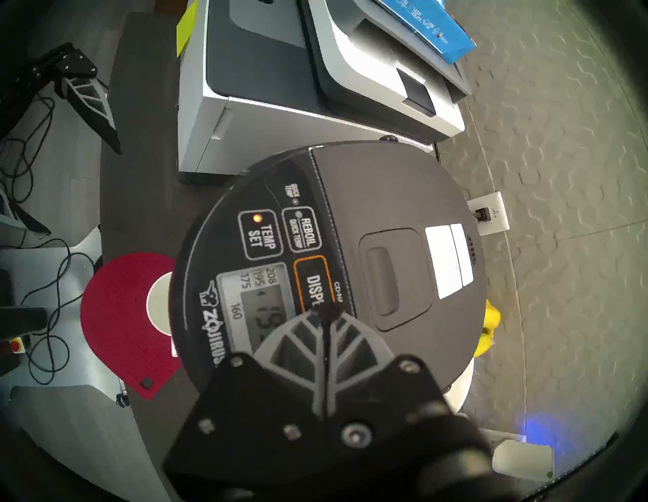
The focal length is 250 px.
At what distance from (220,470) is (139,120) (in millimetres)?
503

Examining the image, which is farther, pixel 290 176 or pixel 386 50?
pixel 386 50

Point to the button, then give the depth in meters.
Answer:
(312, 285), 0.117 meters

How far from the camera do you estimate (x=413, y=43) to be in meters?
0.248

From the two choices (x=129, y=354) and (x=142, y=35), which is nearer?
(x=129, y=354)

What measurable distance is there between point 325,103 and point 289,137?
0.205 feet

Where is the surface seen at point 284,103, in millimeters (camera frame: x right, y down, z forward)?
(-40, -155, 259)

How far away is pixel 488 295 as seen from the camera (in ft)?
1.524

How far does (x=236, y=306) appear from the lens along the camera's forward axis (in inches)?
3.77

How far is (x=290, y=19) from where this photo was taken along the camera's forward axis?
11.43 inches

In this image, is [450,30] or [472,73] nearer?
[450,30]

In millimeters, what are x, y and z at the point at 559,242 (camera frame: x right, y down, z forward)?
(410, -5, 356)

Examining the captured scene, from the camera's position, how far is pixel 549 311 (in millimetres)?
374

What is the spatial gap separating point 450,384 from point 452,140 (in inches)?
19.24

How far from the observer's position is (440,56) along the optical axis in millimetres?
301

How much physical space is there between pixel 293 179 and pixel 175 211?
341 mm

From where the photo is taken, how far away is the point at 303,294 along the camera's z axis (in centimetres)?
11.3

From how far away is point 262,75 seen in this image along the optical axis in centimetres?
24.9
